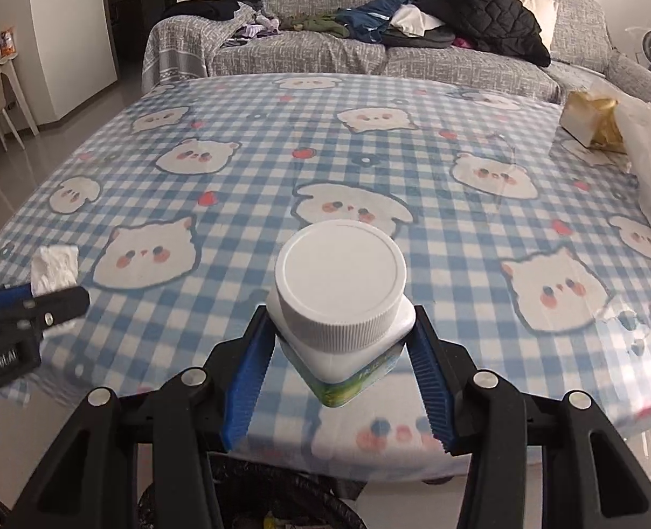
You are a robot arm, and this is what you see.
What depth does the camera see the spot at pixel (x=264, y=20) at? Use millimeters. roughly 1123 mm
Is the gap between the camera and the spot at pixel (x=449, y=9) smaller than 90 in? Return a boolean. true
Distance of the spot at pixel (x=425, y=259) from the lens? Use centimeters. roughly 24.1 cm
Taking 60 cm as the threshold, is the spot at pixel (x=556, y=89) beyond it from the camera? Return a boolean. true
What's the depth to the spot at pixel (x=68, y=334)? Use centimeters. roughly 19.5 cm
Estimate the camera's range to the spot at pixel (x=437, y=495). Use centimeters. roughly 44.8 cm
